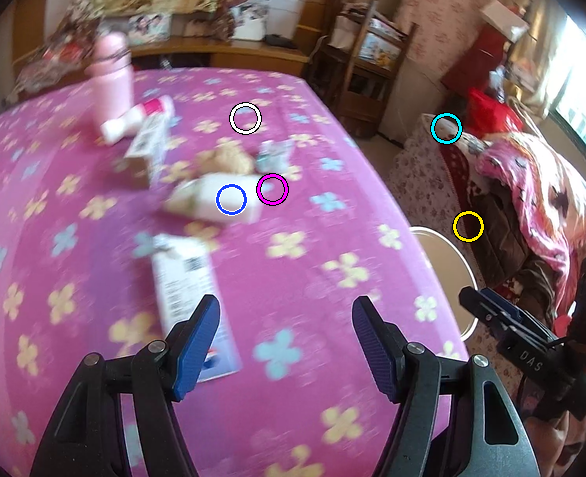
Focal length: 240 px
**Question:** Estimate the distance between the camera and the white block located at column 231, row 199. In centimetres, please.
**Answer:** Approx. 20.5 cm.

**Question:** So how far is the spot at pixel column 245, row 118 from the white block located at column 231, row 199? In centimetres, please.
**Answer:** Approx. 25.4 cm.

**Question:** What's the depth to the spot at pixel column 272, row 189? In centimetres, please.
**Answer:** Approx. 29.3 cm.

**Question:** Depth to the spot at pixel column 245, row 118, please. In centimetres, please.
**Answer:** Approx. 38.4 cm.

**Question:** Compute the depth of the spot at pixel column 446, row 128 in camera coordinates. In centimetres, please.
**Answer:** Approx. 68.9 cm.

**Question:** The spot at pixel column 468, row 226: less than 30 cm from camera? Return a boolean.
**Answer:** False

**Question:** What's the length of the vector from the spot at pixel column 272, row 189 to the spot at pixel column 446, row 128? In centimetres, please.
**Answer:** Approx. 79.0 cm.

